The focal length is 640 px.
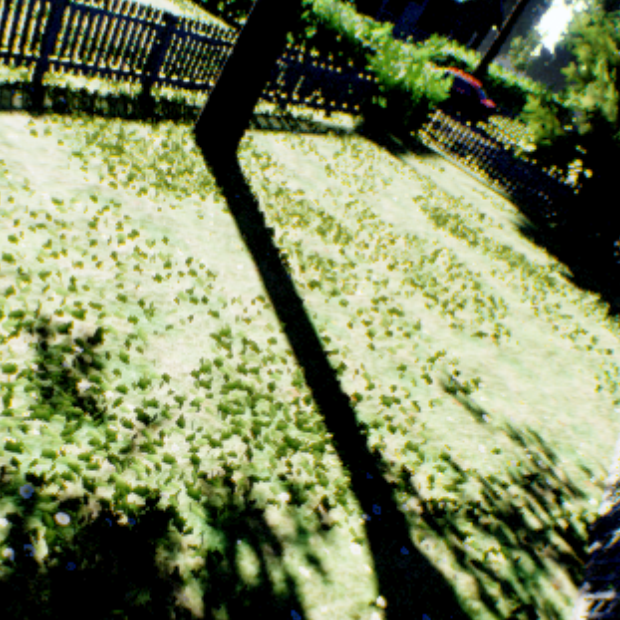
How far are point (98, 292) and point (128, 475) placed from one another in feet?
7.46

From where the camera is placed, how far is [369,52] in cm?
2256

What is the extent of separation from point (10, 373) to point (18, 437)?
2.17 ft

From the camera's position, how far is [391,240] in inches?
473

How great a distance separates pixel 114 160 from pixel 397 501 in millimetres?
5738

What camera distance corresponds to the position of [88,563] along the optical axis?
345cm

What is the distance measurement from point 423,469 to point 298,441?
4.90 ft

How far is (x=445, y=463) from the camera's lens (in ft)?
21.8

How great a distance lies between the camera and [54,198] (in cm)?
681

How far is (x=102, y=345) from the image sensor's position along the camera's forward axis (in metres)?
5.24

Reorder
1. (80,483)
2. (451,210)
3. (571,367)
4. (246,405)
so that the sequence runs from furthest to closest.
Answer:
(451,210) > (571,367) > (246,405) > (80,483)

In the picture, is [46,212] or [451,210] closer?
[46,212]

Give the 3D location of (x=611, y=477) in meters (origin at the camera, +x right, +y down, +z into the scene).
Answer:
(3.60, 2.10, 8.31)

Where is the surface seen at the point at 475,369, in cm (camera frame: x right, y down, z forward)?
(218, 87, 915)

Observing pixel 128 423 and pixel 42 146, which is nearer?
pixel 128 423

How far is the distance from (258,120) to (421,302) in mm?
6473

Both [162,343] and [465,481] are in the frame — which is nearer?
[162,343]

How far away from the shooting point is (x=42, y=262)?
5.77m

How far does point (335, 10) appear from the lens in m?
23.2

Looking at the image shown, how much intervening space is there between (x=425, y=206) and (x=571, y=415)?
7.12 metres

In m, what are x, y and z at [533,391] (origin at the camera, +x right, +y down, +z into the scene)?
(3.06, 1.22, 9.58)

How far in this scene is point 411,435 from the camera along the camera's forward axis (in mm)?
6759

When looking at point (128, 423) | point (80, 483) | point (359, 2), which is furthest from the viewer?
point (359, 2)
